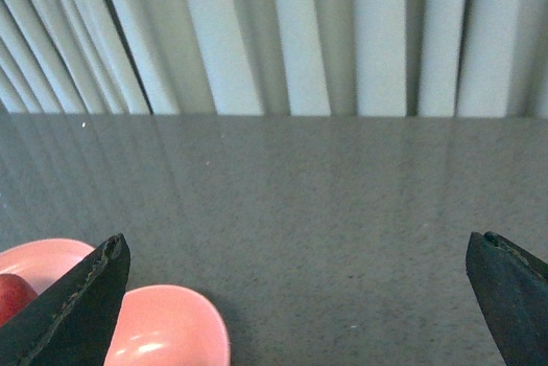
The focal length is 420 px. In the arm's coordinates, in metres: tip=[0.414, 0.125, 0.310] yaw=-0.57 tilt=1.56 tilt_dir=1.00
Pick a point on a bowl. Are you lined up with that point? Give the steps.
Bowl: at (168, 344)
Where the gripper would land if lowered straight down: below the image
Error right in the image ~ -0.119 m
Error up in the image ~ 0.140 m
Image right, in the arm's axes = (cos(yaw), sin(yaw)) = (cos(-0.57), sin(-0.57)) = (0.842, -0.540)
Image up, in the arm's axes = (-sin(yaw), cos(yaw)) = (0.540, 0.842)
Move = error right * image right + error up * image up = -0.119 * (0.842, -0.540) + 0.140 * (0.540, 0.842) = (-0.025, 0.182) m
Goal = tip + move = (0.414, 0.125) + (-0.025, 0.182) = (0.389, 0.307) m
Distance to move = sqrt((-0.025)**2 + 0.182**2) = 0.184 m
Lined up (within 0.02 m)? 0.184 >= 0.02, so no
